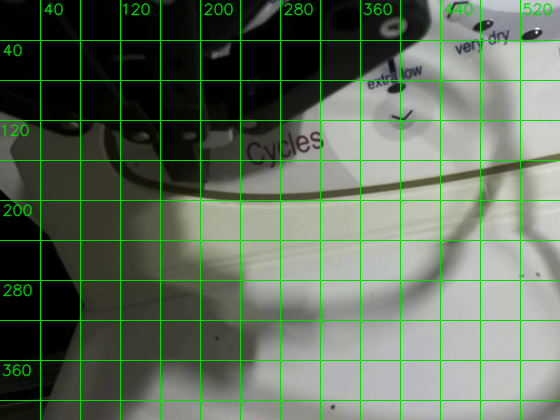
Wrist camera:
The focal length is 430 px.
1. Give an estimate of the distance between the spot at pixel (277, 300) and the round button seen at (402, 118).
The spot at pixel (277, 300) and the round button seen at (402, 118) are 0.090 m apart.
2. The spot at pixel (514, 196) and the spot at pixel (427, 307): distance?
As the crow flies, the spot at pixel (514, 196) to the spot at pixel (427, 307) is 0.055 m.
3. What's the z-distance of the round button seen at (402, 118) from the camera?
The distance from the camera to the round button seen at (402, 118) comes out to 0.161 m.
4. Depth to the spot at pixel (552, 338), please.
From the viewpoint of this photo, the spot at pixel (552, 338) is 0.143 m away.
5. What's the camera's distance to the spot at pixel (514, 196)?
The spot at pixel (514, 196) has a depth from the camera of 0.169 m.
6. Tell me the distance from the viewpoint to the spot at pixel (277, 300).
The distance from the camera to the spot at pixel (277, 300) is 0.185 m.
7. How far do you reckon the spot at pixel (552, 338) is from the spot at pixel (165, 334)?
Between the spot at pixel (552, 338) and the spot at pixel (165, 334), the distance is 0.148 m.
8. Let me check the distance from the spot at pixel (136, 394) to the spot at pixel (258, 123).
distance from the spot at pixel (136, 394) to the spot at pixel (258, 123) is roughly 0.126 m
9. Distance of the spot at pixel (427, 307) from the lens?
From the lens, the spot at pixel (427, 307) is about 0.163 m away.
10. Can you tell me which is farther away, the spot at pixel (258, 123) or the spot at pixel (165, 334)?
From the camera's viewpoint, the farther of the spot at pixel (258, 123) and the spot at pixel (165, 334) is the spot at pixel (165, 334).
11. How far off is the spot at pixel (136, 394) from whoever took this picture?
The depth of the spot at pixel (136, 394) is 0.174 m.
